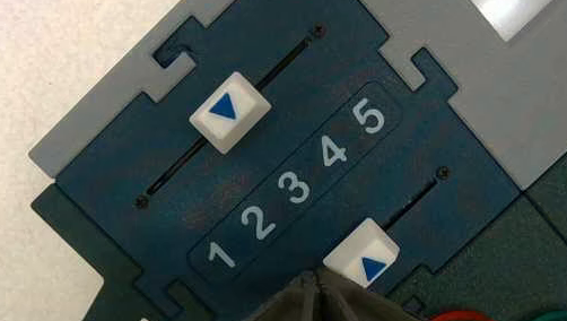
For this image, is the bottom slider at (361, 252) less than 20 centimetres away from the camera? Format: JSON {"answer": true}
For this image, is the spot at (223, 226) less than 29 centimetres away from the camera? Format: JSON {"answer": true}
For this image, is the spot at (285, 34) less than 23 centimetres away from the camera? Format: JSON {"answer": true}
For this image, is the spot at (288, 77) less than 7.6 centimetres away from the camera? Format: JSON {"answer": false}
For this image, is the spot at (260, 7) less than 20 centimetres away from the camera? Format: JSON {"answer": true}
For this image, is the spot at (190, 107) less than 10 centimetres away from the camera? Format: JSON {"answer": false}
